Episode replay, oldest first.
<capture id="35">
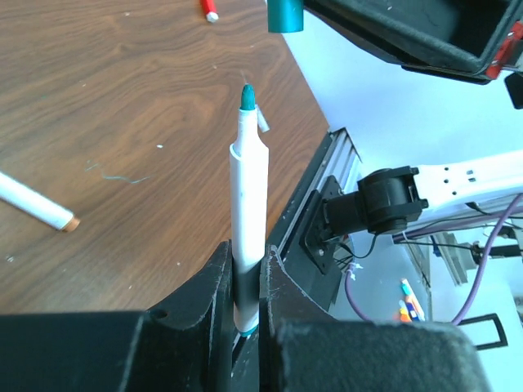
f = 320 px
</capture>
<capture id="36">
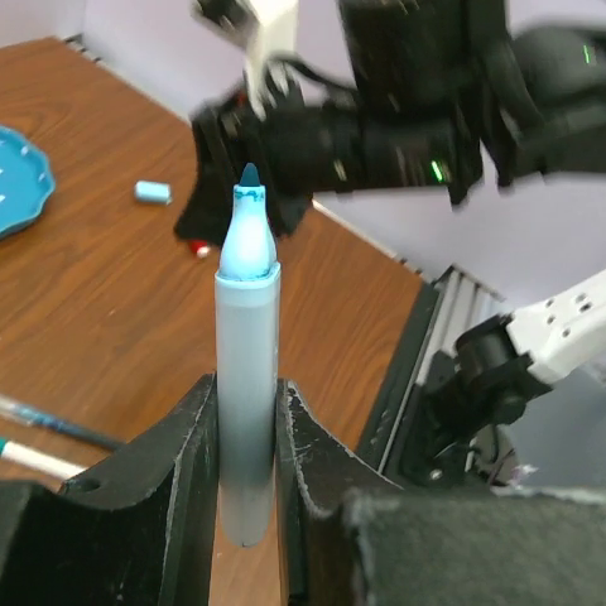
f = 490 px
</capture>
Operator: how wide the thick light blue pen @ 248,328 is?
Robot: 1.5 cm
